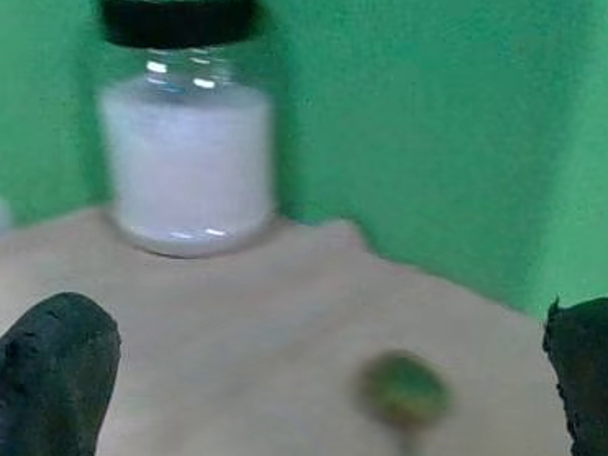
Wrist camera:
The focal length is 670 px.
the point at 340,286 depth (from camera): 15.1 in
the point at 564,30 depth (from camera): 12.0 in
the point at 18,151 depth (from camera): 16.7 in
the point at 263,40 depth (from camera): 16.0 in
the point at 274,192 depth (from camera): 17.4 in
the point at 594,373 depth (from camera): 3.4 in
